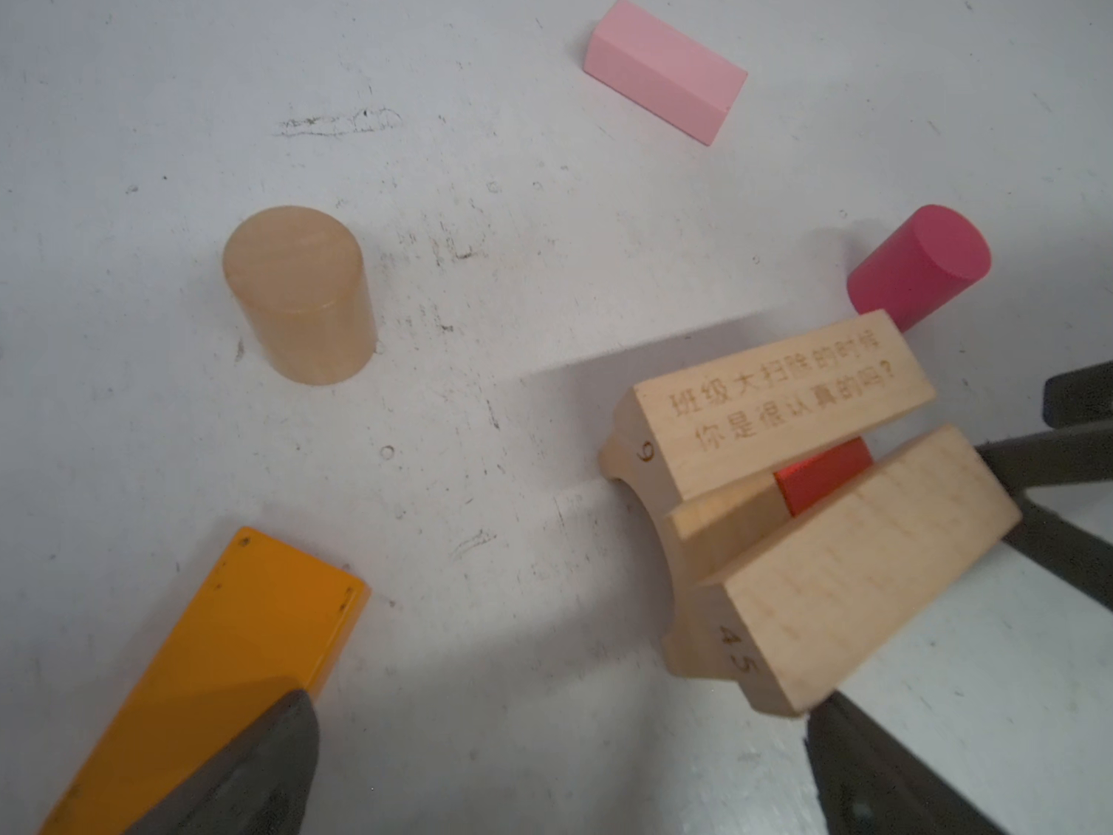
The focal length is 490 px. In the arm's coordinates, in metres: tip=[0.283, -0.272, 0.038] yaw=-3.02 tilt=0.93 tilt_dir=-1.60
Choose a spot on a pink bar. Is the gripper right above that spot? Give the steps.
Pink bar: at (662, 69)
Where the gripper would land: (527, 716)
Gap right in the image ≈ 0.048 m
Gap up in the image ≈ 0.213 m
Image right, in the arm's axes = (cos(yaw), sin(yaw)) = (cos(-3.02), sin(-3.02)) = (-0.993, -0.121)
Image up, in the arm's axes = (-sin(yaw), cos(yaw)) = (0.121, -0.993)
Move = gap right * image right + gap up * image up = 0.048 * (-0.993, -0.121) + 0.213 * (0.121, -0.993) = (-0.022, -0.217) m
New position = tip + move = (0.283, -0.272) + (-0.022, -0.217) = (0.261, -0.489) m
Distance to move = sqrt((-0.022)^2 + (-0.217)^2) = 0.218 m
Lined up (within 0.02 m)? 0.218 >= 0.02, so no
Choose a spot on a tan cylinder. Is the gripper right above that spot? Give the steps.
Tan cylinder: at (292, 260)
Where the gripper would land: (527, 716)
Gap right in the image ≈ -0.060 m
Gap up in the image ≈ 0.086 m
Image right, in the arm's axes = (cos(yaw), sin(yaw)) = (cos(-3.02), sin(-3.02)) = (-0.993, -0.121)
Image up, in the arm's axes = (-sin(yaw), cos(yaw)) = (0.121, -0.993)
Move = gap right * image right + gap up * image up = -0.060 * (-0.993, -0.121) + 0.086 * (0.121, -0.993) = (0.070, -0.078) m
New position = tip + move = (0.283, -0.272) + (0.070, -0.078) = (0.353, -0.350) m
Distance to move = sqrt(0.070^2 + (-0.078)^2) = 0.105 m
Lined up (within 0.02 m)? 0.105 >= 0.02, so no
